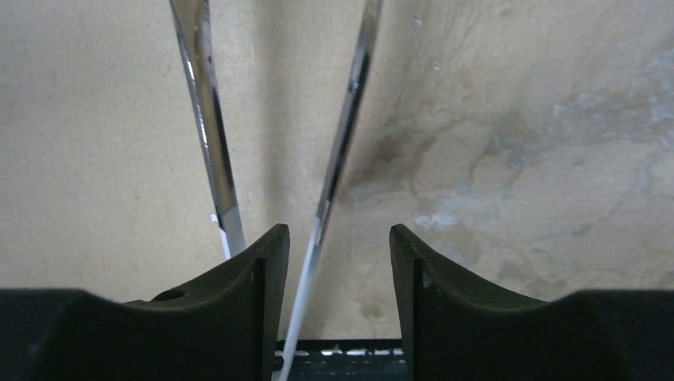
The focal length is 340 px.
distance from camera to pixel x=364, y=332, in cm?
21.7 centimetres

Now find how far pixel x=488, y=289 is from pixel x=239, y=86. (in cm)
13.6 centimetres

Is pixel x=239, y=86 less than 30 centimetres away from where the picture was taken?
yep

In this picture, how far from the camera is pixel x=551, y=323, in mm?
41 millimetres

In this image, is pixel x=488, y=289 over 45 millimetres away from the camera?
yep

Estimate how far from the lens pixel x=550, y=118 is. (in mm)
147 millimetres

